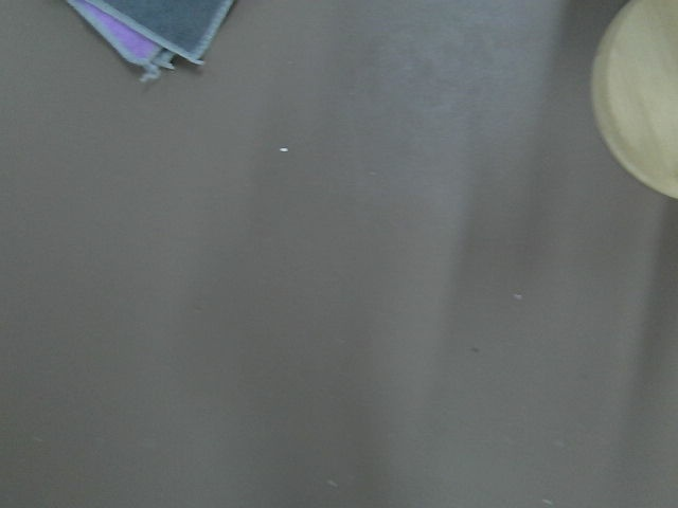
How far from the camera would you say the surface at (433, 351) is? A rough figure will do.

About 32 cm.

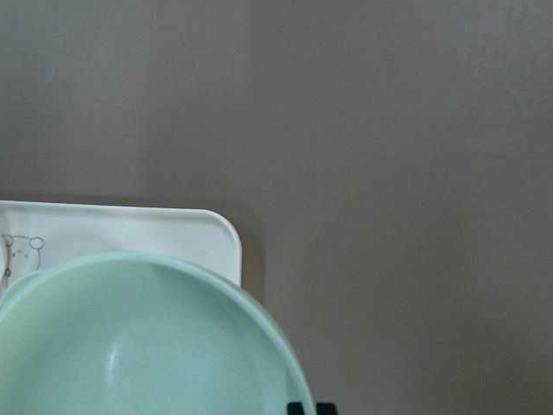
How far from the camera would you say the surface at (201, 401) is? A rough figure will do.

About 19 cm.

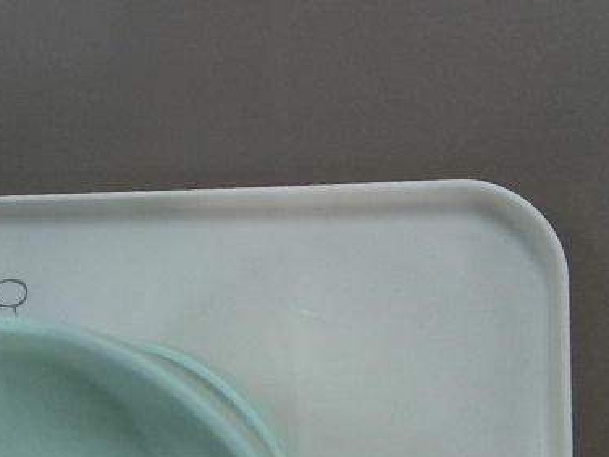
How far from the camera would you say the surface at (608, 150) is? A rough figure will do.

About 26 cm.

